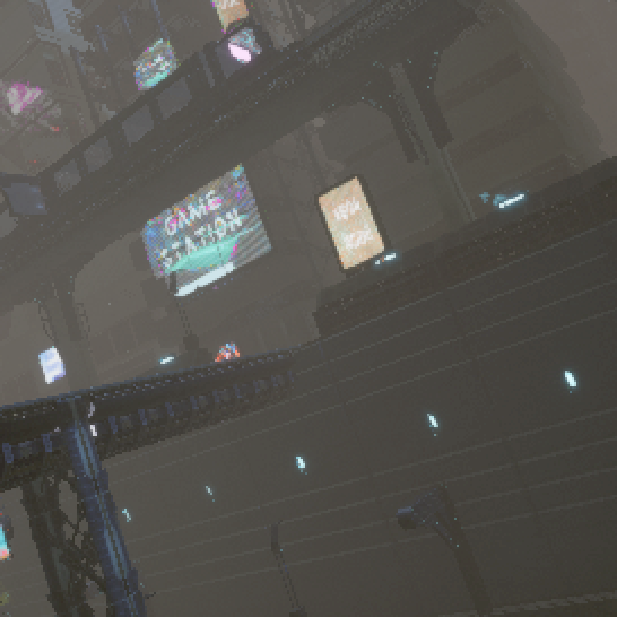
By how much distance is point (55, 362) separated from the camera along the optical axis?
62314mm

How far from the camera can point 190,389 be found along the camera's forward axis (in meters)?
26.1

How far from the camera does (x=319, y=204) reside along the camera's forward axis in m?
33.1

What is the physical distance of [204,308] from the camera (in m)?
48.3

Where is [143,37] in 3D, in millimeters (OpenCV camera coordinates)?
(-12083, -19687, 50913)

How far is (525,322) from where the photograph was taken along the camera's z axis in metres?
27.3

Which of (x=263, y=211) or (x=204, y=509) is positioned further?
(x=263, y=211)

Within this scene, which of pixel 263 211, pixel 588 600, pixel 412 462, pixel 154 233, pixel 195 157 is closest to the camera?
pixel 588 600

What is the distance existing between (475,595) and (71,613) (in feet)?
49.3

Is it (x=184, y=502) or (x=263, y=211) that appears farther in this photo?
(x=263, y=211)

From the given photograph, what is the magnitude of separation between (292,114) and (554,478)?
20.3 m

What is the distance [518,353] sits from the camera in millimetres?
27511

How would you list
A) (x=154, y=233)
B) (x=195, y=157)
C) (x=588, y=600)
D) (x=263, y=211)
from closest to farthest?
(x=588, y=600), (x=195, y=157), (x=263, y=211), (x=154, y=233)

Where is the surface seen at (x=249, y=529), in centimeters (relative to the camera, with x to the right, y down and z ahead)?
(-291, 1039, 3431)

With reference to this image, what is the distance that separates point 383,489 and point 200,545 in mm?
10785

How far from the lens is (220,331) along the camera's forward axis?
162 feet

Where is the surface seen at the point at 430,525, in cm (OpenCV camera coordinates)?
(437, 796, 2746)

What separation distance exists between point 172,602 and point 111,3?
41330 millimetres

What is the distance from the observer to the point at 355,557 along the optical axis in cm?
3150

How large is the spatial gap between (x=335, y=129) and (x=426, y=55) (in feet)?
36.0

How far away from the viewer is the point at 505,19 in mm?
37373

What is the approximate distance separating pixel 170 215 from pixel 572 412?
3066 centimetres

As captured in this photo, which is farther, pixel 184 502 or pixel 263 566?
pixel 184 502
